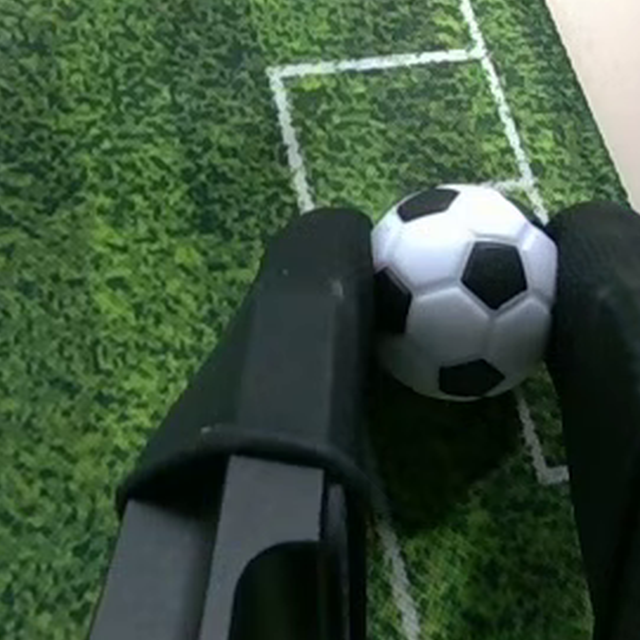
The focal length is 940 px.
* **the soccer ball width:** 1.6 cm
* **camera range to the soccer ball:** 8.4 cm
